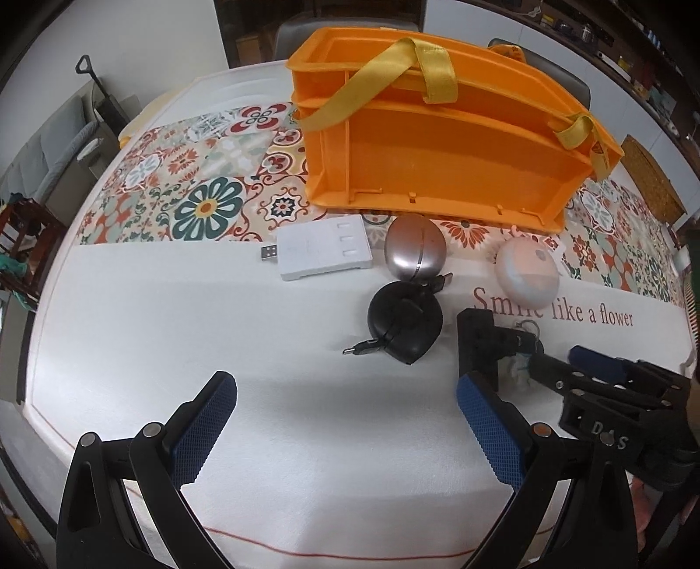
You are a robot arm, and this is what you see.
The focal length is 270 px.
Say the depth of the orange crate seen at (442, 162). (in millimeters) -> 196 mm
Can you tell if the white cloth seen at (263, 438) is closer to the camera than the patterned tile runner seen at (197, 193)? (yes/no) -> Yes
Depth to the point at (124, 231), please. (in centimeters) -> 25.3 cm
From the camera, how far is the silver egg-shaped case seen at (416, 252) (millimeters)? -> 201 mm
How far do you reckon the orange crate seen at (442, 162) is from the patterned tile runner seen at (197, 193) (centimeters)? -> 26.9 cm
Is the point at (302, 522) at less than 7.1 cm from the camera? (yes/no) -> No
